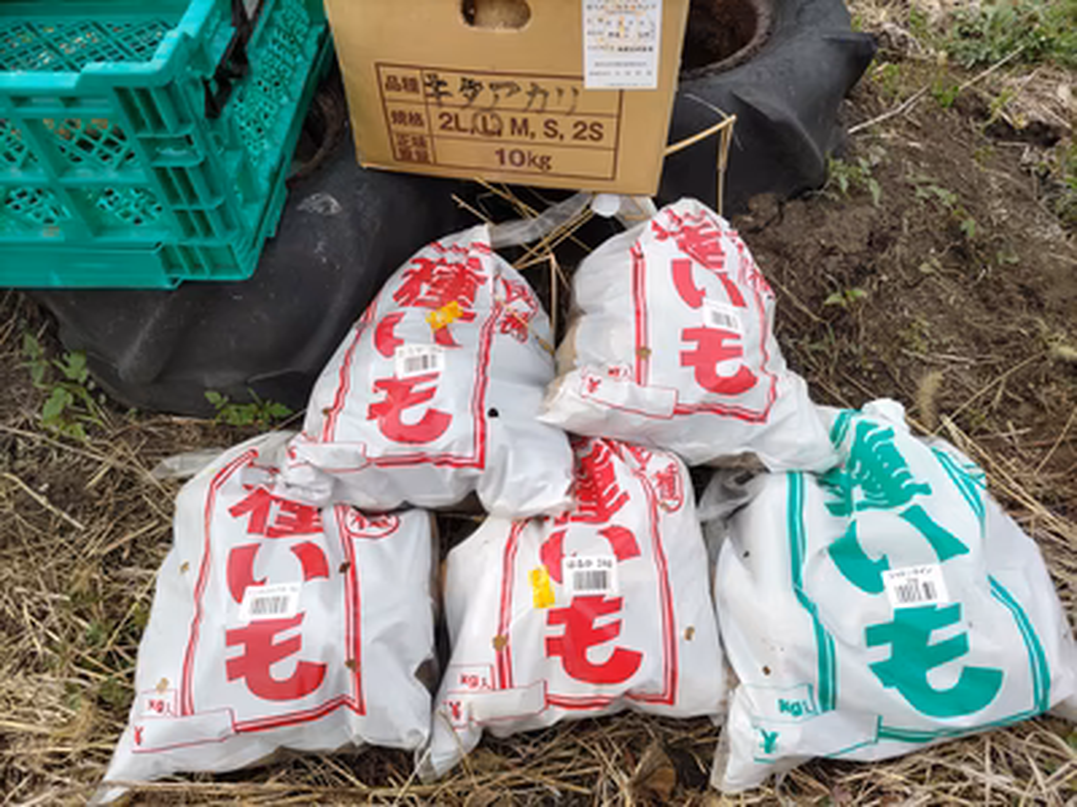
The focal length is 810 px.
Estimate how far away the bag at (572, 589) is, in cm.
71.5
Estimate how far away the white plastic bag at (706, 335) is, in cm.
81.0
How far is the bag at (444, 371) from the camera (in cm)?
79.0
